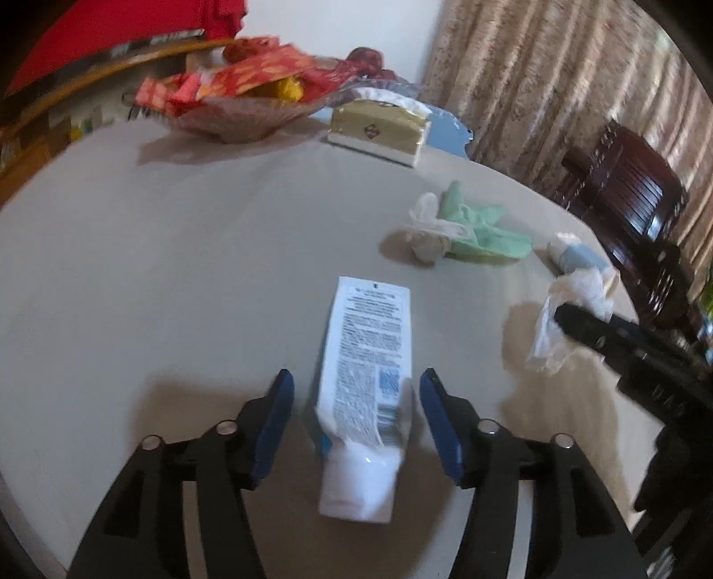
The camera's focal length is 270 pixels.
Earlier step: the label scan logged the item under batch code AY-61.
1. How much distance separates the camera from the surface at (439,485)?
Approximately 0.102 m
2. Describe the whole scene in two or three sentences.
A white tube with printed text and a barcode lies on a pale grey table between the two dark fingers of a gripper. Further back are a bundle in red and orange wrapping, a gold and white box, and some crumpled white and green items. Patterned curtains and a dark wooden chair stand behind the table, and part of another dark gripper shows at the right.
3. Depth estimate for the white tube at (368,392), please.
Approximately 0.122 m
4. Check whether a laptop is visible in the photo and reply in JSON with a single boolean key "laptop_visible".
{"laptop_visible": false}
5. So how much further back is the tissue at (575,299) than the surface at (343,456), then?
Approximately 0.022 m
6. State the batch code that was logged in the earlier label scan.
AY-61
7. Tell me how far into the scene the worktop at (178,267) sits, measured from the camera.
Approximately 0.151 m
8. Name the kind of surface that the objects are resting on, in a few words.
A pale grey tabletop
